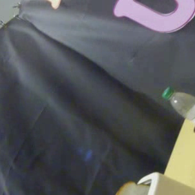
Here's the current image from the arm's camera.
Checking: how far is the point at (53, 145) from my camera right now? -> 92.2 centimetres
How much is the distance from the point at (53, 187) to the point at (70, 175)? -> 10.4 centimetres
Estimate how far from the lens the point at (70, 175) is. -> 87.6 centimetres
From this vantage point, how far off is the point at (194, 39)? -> 68.8 centimetres
